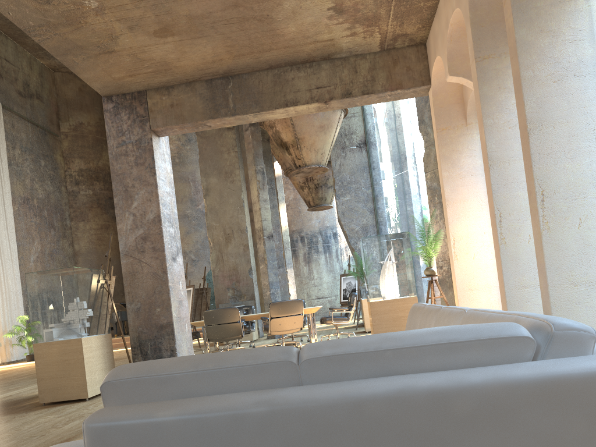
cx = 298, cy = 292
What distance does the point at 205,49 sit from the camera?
589 centimetres

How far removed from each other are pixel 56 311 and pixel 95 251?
24209 mm

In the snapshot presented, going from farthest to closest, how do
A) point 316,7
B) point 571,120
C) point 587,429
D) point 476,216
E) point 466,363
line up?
point 476,216 → point 316,7 → point 571,120 → point 466,363 → point 587,429

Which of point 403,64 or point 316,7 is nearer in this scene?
point 316,7

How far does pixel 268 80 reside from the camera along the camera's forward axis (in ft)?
21.6

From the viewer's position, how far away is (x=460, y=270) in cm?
641

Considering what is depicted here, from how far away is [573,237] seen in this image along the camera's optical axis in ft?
11.5

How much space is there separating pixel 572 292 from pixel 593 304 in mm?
162

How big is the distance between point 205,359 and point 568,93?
3402 millimetres

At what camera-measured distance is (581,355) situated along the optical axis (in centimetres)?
122

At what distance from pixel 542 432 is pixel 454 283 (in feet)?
18.3

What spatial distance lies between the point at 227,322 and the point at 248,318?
0.61m

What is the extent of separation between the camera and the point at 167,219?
6947 mm

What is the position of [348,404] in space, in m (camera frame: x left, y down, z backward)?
(-0.11, 0.25, -1.14)

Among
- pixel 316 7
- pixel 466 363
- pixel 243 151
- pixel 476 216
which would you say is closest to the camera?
pixel 466 363

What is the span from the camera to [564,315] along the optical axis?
3.51 m

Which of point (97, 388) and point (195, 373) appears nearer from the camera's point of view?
point (195, 373)

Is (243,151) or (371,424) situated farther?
(243,151)

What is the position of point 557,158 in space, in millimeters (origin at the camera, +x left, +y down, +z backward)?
(-1784, -922, -3518)

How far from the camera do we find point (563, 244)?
3510mm

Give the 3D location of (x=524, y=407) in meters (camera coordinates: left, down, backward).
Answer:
(-0.49, 0.25, -1.10)

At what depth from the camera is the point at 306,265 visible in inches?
787

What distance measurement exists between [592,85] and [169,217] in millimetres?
5194
